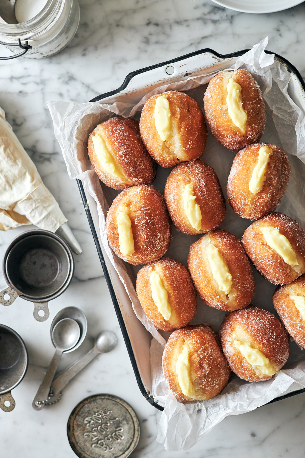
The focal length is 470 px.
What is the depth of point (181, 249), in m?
0.486
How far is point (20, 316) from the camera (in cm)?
52.7
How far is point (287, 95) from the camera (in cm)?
45.6
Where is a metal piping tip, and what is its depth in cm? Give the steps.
Pixel: (69, 238)
Edges: (60, 226), (80, 253)
Apparent size = √((80 - 60)² + (253 - 226)²) = 34 px
Real size ≈ 3.7 cm
Distance from the camera = focal length × real size / apparent size = 470 × 3.7 / 34 = 51.1 cm
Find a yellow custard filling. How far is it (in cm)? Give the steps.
Pixel: (236, 105)
Edges: (230, 78), (242, 134)
Apparent size = √((242 - 230)² + (134 - 78)²) = 57 px
Real size ≈ 5.2 cm
Distance from the camera = focal length × real size / apparent size = 470 × 5.2 / 57 = 42.9 cm
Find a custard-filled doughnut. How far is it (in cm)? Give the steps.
Pixel: (221, 271)
Edges: (206, 233), (236, 308)
Apparent size = √((236 - 206)² + (308 - 233)²) = 81 px
Real size ≈ 7.5 cm
Distance from the camera = focal length × real size / apparent size = 470 × 7.5 / 81 = 43.5 cm
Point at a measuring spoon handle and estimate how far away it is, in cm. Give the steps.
Pixel: (46, 382)
Edges: (35, 410), (60, 349)
Apparent size = √((60 - 35)² + (410 - 349)²) = 66 px
Real size ≈ 7.1 cm
Distance from the camera = focal length × real size / apparent size = 470 × 7.1 / 66 = 50.6 cm
